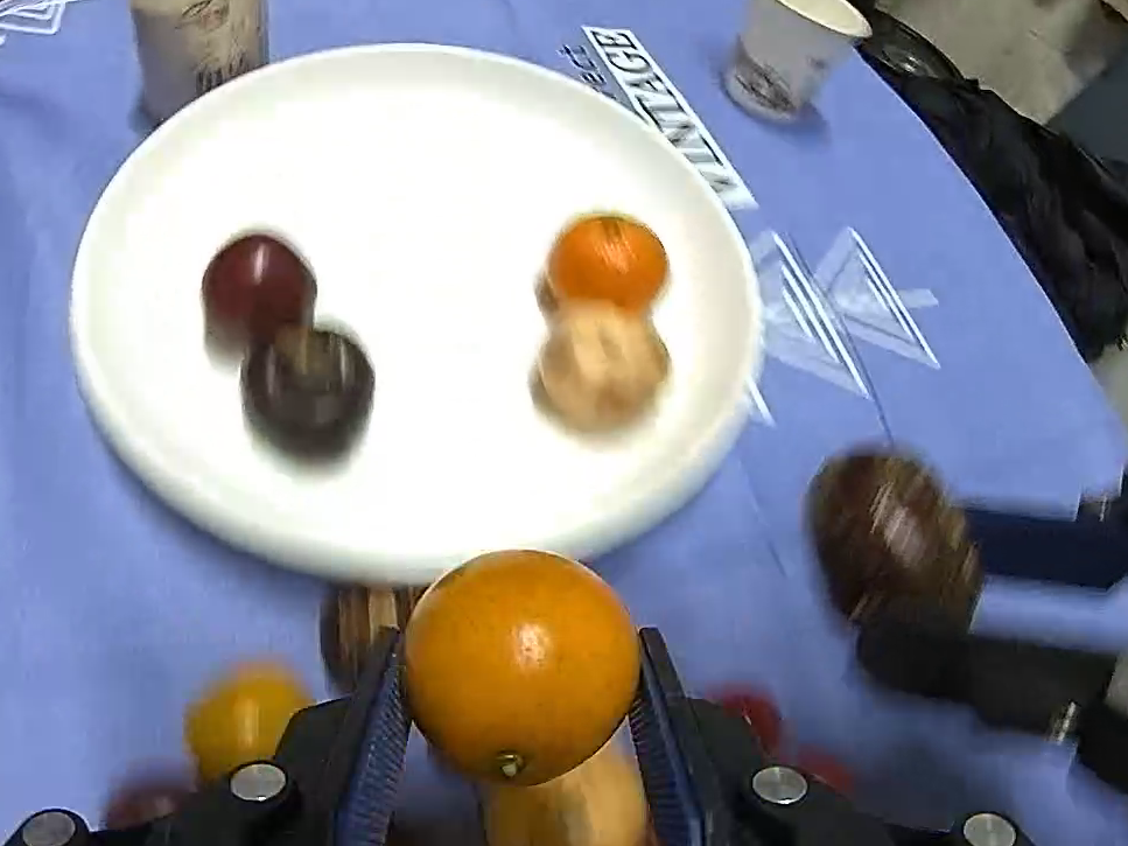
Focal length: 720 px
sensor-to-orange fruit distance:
9.2 cm
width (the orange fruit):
3.5 cm
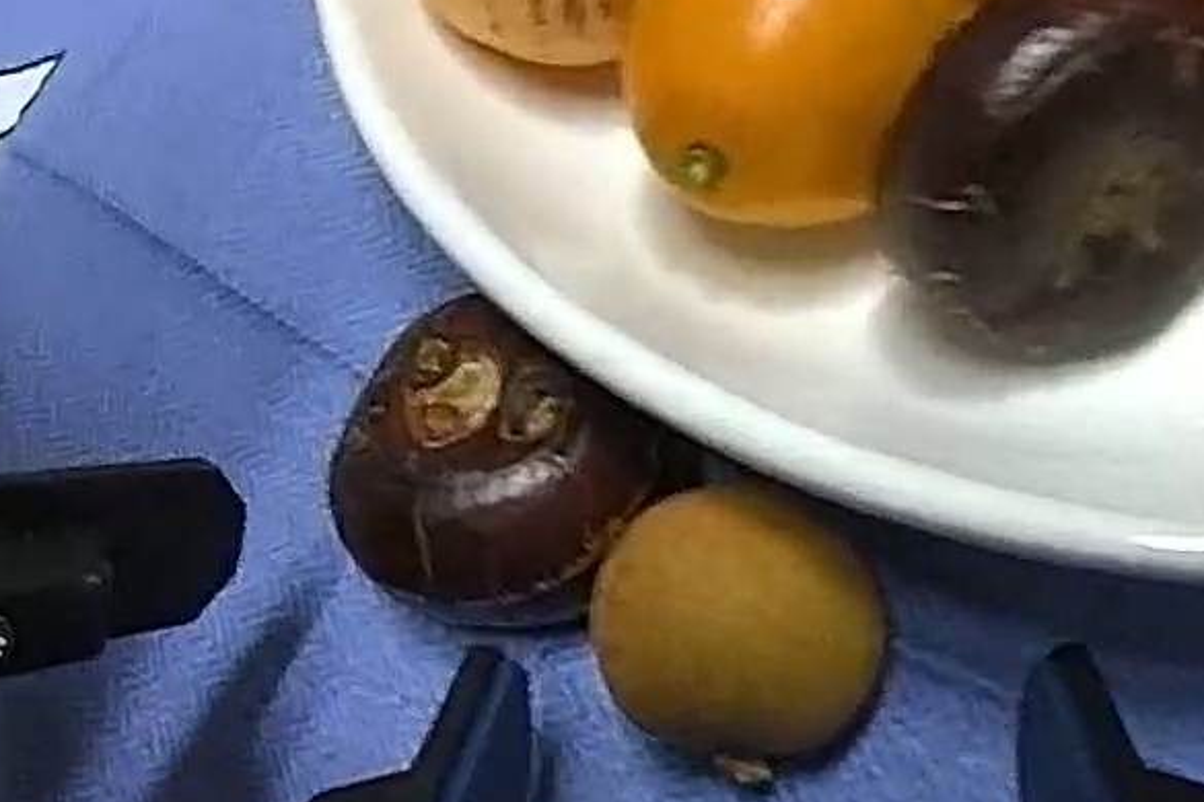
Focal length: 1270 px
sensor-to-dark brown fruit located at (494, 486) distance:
12.8 cm
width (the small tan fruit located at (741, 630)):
3.0 cm
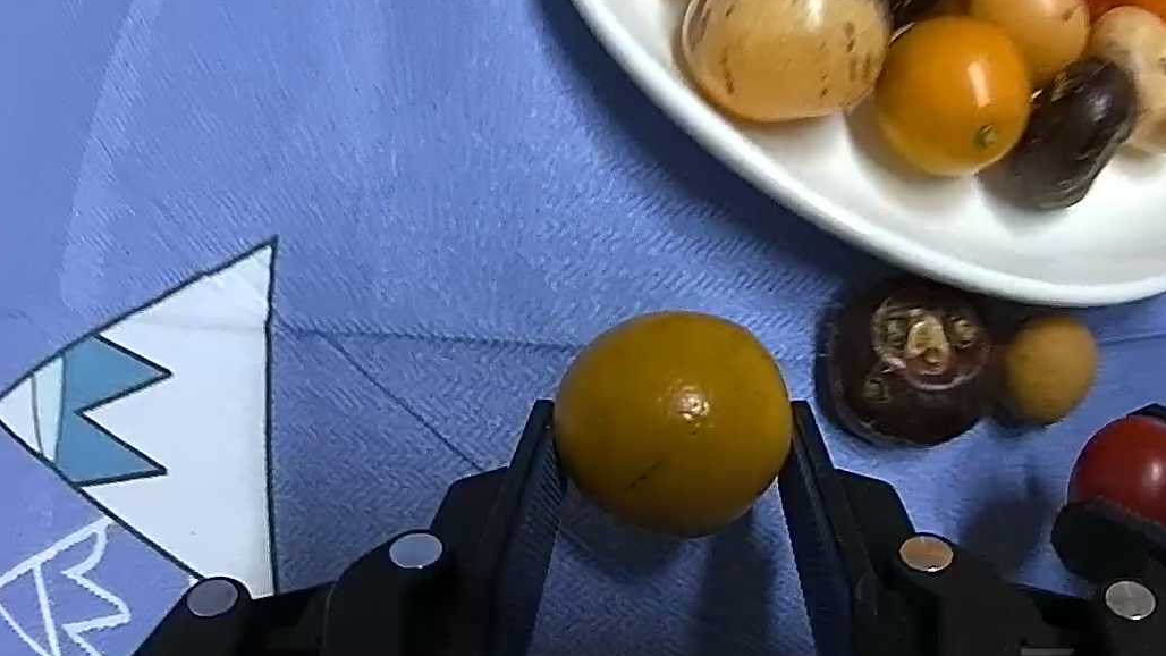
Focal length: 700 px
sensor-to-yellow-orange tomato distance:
9.5 cm
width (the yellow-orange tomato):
3.5 cm
